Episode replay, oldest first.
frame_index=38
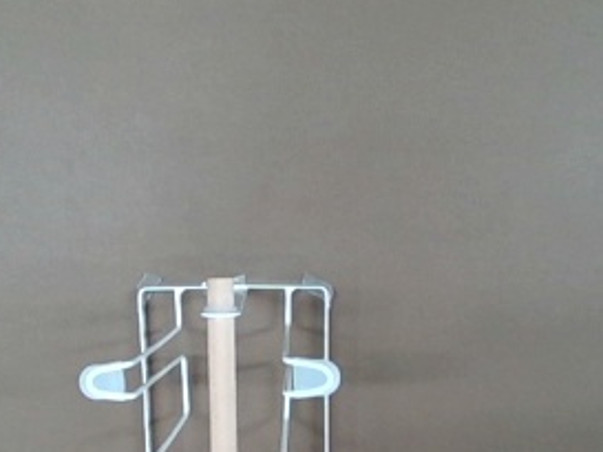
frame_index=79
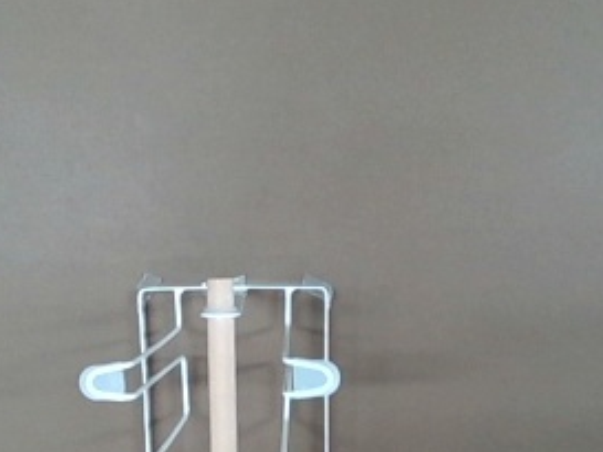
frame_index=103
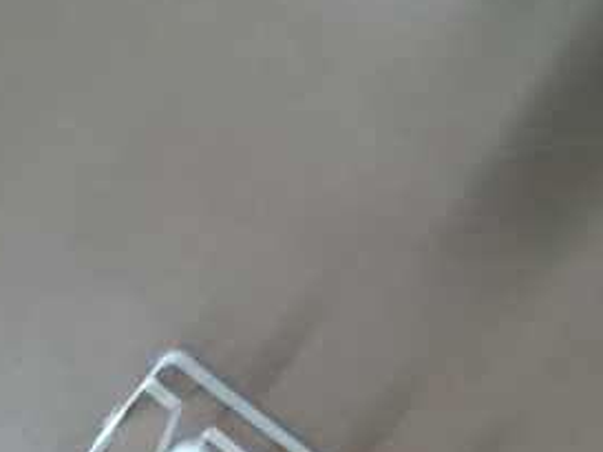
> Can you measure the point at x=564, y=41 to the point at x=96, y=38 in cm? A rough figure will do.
I get 31 centimeters.
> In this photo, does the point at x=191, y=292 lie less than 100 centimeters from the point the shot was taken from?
yes
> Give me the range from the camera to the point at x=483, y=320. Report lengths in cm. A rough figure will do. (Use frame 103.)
Depth: 59 centimeters.
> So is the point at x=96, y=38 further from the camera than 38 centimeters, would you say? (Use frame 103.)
yes
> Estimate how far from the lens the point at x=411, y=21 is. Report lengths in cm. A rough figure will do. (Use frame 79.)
Estimated at 61 centimeters.
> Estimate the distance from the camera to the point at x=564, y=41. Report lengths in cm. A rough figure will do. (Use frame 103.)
Close to 59 centimeters.
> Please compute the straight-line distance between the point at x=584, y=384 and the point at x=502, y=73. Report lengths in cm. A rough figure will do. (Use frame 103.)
About 22 centimeters.
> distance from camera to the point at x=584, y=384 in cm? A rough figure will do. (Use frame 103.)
60 centimeters.
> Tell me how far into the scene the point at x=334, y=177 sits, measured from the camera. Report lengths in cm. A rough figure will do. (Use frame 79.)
About 61 centimeters from the camera.
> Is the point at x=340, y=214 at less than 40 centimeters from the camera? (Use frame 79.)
no
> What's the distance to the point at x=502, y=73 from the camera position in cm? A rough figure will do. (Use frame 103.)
Around 59 centimeters.
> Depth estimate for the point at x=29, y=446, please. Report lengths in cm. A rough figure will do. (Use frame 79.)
It's 60 centimeters away.
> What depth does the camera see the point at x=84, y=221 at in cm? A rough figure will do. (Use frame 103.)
It's 58 centimeters away.
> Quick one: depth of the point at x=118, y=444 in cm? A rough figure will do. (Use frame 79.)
That's 60 centimeters.
